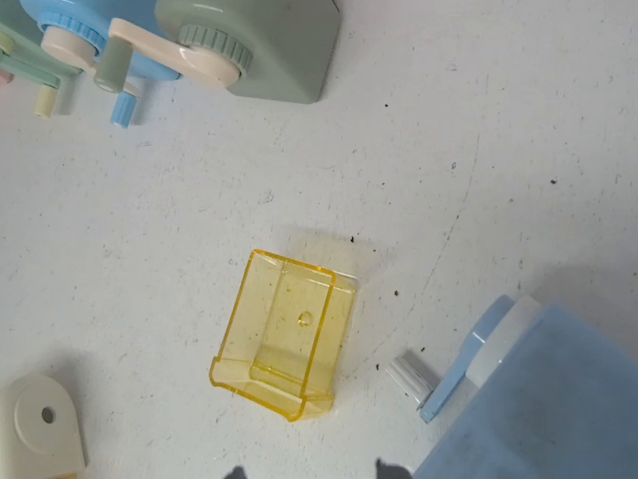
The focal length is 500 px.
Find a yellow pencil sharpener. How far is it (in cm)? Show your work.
Position in the image: (277, 355)
Endpoints: (231, 317), (337, 355)
Apparent size = sqrt((337 - 231)^2 + (355 - 317)^2) = 113 px
True size: about 5.4 cm
Distance = focal length * true size / apparent size = 500 * 5.4 / 113 = 23.9 cm
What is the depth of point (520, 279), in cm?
20.2
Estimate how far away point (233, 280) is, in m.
0.253
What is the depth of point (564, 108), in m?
0.211
